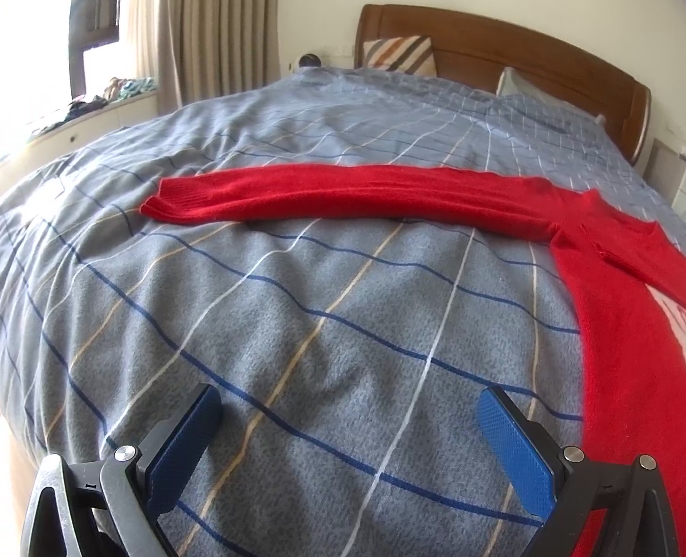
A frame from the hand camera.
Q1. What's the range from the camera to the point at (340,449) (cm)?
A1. 9.3 cm

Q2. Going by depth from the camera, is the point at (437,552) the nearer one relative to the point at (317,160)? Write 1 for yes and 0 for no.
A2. 1

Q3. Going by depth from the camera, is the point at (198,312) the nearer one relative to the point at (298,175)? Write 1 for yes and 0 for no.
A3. 1

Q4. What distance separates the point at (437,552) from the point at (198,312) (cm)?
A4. 13.6 cm

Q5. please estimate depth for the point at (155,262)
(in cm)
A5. 14.5 cm

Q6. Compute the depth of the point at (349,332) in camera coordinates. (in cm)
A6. 12.9 cm

